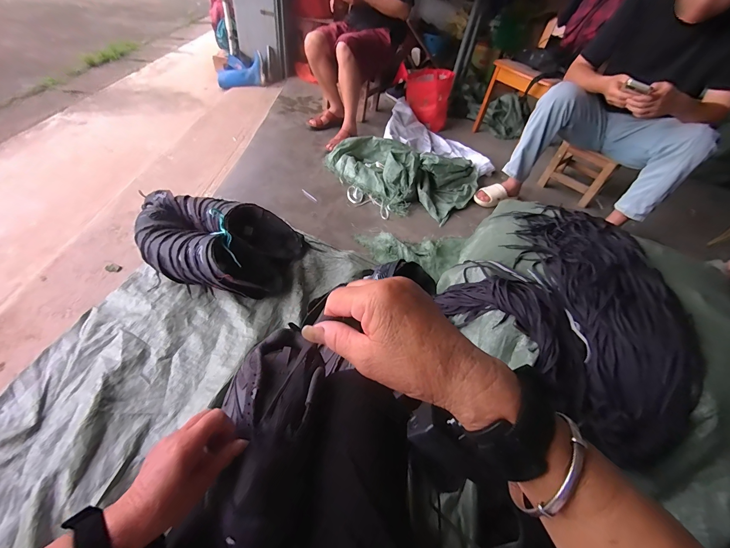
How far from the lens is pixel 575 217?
3.166 ft

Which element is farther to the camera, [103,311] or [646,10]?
[646,10]

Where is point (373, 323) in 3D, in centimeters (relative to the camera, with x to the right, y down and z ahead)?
(0.5, 3.2, 20.1)

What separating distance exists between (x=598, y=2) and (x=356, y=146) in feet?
5.140

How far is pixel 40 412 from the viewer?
73.3 centimetres

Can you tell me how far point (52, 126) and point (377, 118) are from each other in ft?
6.477

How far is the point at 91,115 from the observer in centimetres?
193.0

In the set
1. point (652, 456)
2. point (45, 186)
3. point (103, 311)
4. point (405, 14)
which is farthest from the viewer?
point (405, 14)

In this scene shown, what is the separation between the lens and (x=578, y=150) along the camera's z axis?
1.636m

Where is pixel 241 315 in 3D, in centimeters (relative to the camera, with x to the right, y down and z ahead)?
(-38.2, 12.9, 96.3)

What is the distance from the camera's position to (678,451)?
63.8 centimetres

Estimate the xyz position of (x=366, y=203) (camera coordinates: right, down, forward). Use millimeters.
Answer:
(7, -339, 1502)

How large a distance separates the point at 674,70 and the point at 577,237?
3.103 feet

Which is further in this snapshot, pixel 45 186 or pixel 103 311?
pixel 45 186

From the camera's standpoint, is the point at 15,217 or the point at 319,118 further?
the point at 319,118

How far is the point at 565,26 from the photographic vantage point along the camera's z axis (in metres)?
1.917

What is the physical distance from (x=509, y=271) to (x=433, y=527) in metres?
0.628

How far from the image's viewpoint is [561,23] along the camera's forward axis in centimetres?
199.3

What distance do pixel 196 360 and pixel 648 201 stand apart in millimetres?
1747

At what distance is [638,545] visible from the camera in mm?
159

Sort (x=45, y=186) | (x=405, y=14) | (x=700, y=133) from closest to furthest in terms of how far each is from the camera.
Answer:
(x=700, y=133) < (x=45, y=186) < (x=405, y=14)

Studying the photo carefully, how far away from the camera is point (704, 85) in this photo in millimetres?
1198

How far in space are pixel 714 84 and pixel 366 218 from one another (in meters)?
1.421
